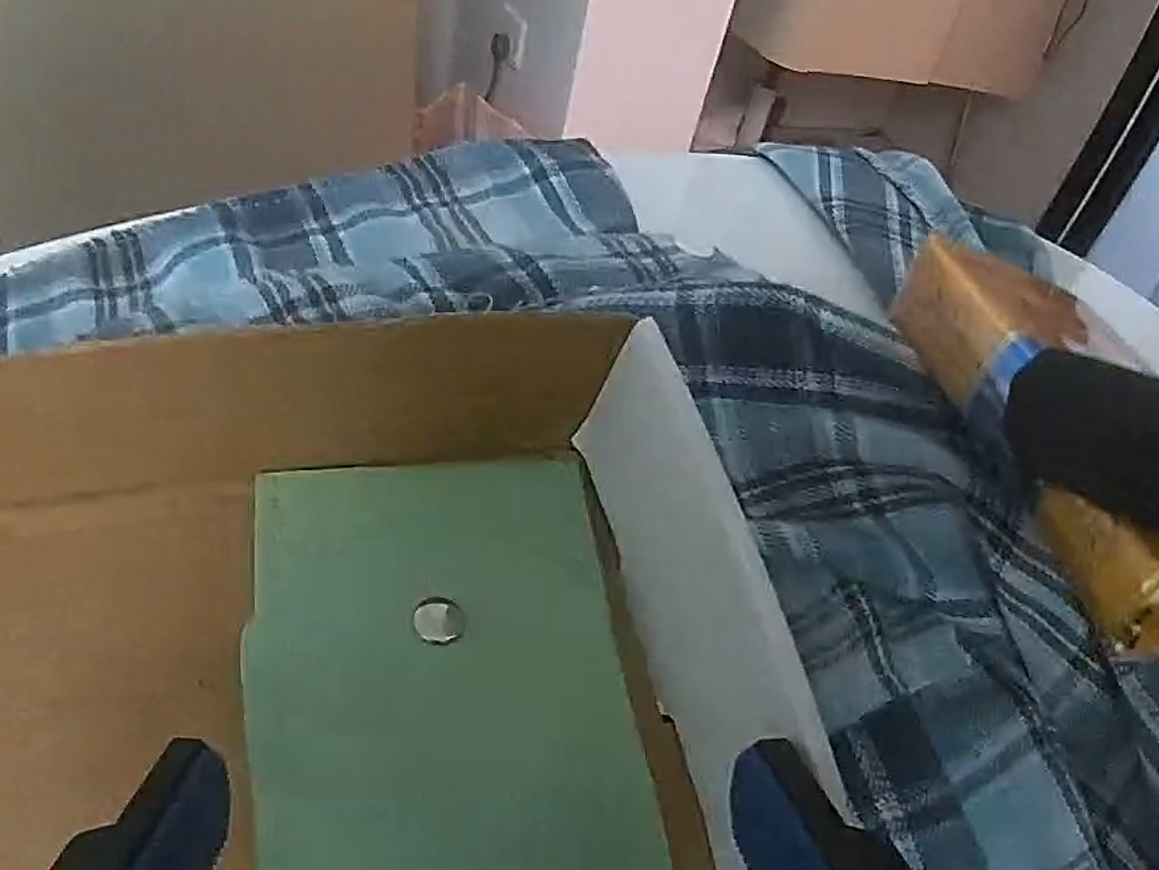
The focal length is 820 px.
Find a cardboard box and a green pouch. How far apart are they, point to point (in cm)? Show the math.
Cardboard box: pixel (108, 497), depth: about 16.2 cm
Green pouch: pixel (448, 701), depth: about 14.4 cm
Offset in the image plane: about 8.3 cm
Depth offset = 16.2 - 14.4 = 1.8 cm
Total distance = sqrt(offset in the image plane^2 + depth offset^2) = sqrt(8.3^2 + 1.8^2) = 8.5 cm
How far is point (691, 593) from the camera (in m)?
0.140
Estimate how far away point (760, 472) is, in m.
0.180
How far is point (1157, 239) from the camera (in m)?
1.244
